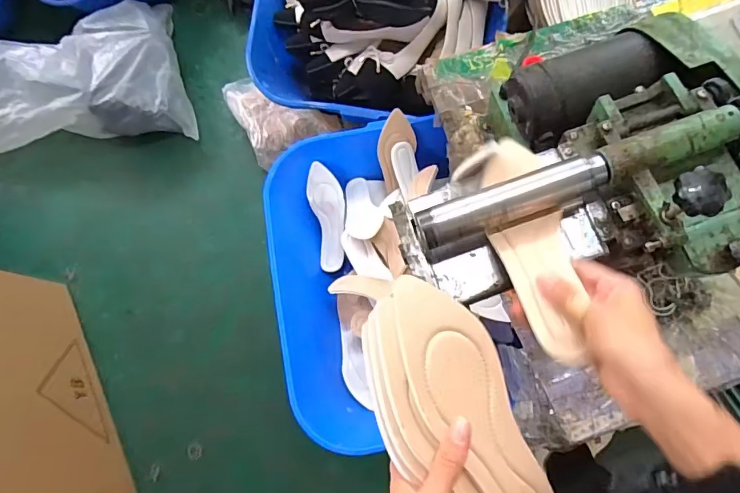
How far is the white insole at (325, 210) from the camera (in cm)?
94.9
